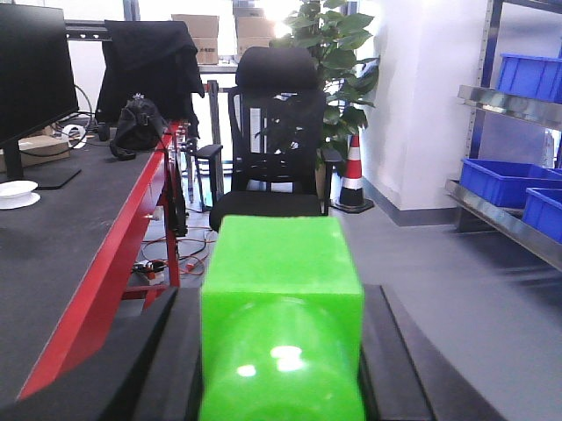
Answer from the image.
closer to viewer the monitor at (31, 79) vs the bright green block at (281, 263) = the bright green block
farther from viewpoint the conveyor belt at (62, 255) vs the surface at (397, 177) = the surface at (397, 177)
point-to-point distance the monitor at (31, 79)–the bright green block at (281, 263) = 1.2 metres
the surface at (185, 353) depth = 0.1 metres
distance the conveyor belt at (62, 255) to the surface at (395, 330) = 0.8 metres
